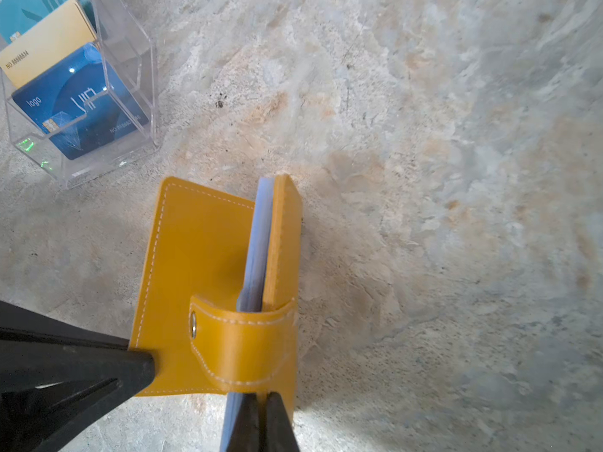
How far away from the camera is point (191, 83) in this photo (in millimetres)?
218

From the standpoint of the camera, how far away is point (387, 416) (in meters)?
0.138

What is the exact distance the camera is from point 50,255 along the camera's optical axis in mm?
218

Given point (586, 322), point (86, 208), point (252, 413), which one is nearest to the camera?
point (252, 413)

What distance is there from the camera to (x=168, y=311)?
0.407 ft

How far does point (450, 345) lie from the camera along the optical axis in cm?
14.0

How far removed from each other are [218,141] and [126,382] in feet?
0.492

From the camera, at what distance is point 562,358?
0.432ft

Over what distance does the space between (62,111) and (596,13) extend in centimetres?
31.6

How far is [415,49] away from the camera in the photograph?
0.179m

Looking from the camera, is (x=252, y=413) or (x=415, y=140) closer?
(x=252, y=413)

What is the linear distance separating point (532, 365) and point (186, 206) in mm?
163

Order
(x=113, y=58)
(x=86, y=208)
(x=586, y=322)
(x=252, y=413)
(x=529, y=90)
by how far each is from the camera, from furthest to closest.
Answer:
(x=86, y=208)
(x=113, y=58)
(x=529, y=90)
(x=586, y=322)
(x=252, y=413)

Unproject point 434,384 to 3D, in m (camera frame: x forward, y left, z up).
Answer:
(0.138, -0.060, -0.069)

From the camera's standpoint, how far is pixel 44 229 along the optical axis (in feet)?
0.744

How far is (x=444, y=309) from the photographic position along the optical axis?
0.144 m

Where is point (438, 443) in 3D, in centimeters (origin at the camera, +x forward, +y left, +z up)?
(13.2, -6.0, -9.2)

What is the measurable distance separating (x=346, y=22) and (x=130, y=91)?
0.152m

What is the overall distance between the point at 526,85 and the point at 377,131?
6.6 centimetres

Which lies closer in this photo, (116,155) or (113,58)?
(113,58)

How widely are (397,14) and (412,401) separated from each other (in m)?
0.198

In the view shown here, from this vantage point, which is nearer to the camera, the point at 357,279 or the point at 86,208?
the point at 357,279

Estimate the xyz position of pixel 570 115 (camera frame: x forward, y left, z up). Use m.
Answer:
(0.153, -0.117, 0.045)
